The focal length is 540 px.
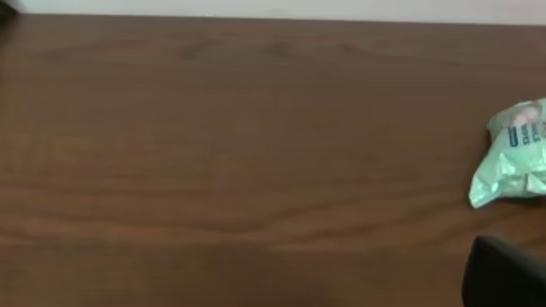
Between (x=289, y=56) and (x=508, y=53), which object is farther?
(x=508, y=53)

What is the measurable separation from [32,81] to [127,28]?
0.471 ft

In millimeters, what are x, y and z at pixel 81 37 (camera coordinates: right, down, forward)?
(-201, -122, 533)

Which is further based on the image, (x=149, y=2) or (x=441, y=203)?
(x=149, y=2)

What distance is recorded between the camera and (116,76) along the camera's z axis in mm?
477

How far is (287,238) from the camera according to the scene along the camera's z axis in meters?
0.341

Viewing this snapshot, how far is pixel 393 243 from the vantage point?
1.147 feet

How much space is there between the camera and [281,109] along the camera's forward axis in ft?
1.515

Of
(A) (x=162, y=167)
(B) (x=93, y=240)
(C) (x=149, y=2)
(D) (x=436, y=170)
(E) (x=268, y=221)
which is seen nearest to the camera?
(B) (x=93, y=240)

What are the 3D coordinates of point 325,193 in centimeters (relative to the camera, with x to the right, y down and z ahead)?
(3.4, 2.7, 38.1)

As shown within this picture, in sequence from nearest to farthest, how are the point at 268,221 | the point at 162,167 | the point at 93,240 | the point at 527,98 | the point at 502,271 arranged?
1. the point at 502,271
2. the point at 93,240
3. the point at 268,221
4. the point at 162,167
5. the point at 527,98

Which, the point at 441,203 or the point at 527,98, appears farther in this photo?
the point at 527,98

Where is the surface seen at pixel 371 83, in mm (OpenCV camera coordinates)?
(89, -66, 514)

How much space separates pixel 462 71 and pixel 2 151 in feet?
1.407

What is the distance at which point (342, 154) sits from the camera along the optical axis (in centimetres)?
41.9

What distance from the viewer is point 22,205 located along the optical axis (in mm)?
333

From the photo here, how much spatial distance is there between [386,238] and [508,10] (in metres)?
0.424

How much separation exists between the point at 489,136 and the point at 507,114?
0.079 feet

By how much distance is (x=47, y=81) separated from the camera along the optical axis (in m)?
0.455

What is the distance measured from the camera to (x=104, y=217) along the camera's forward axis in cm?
33.5

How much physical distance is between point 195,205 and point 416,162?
0.172 meters

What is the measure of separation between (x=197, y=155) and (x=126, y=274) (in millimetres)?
120

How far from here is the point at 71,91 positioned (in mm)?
447
